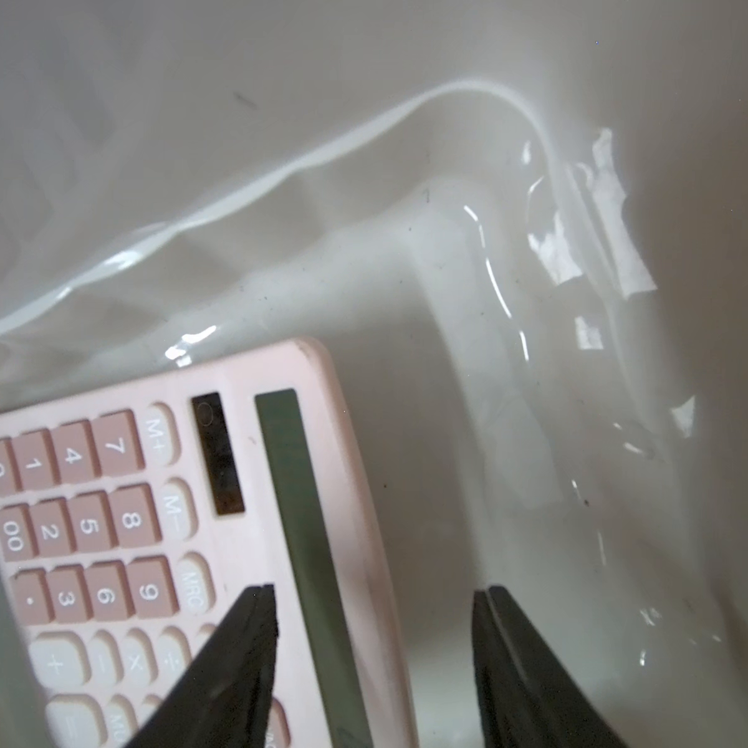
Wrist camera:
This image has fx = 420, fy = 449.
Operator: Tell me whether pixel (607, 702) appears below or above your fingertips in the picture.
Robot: below
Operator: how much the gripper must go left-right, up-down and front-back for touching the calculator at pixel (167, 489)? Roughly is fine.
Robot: left: 6 cm; up: 0 cm; forward: 3 cm
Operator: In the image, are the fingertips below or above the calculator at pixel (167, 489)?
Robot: below
